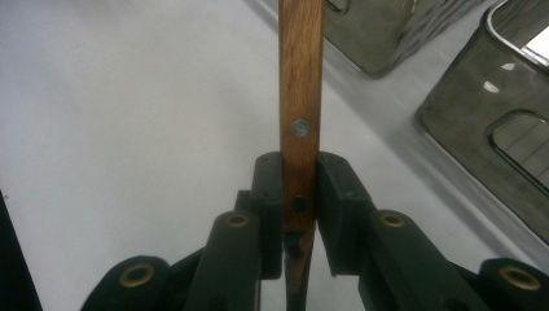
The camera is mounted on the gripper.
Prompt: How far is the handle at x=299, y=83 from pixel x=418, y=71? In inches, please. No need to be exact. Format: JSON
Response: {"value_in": 6}

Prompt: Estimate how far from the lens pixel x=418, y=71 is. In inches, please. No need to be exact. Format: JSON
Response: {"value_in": 7}

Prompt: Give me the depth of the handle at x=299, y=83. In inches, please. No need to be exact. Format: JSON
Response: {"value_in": 3}

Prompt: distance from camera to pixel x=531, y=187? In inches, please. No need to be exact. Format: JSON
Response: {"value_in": 5}

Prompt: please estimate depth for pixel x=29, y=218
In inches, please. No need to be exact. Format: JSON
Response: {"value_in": 7}

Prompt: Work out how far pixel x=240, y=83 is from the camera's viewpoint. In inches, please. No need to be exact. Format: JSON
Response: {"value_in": 8}

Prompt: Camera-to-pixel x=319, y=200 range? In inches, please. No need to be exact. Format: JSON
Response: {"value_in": 3}

